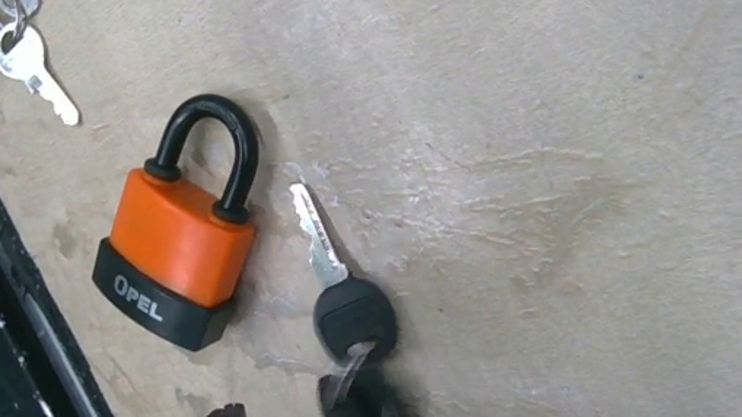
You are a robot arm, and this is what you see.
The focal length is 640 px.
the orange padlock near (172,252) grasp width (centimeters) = 4.2
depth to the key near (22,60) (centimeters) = 21.8
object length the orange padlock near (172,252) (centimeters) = 7.2
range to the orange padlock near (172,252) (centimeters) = 18.5
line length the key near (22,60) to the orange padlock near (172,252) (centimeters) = 9.8
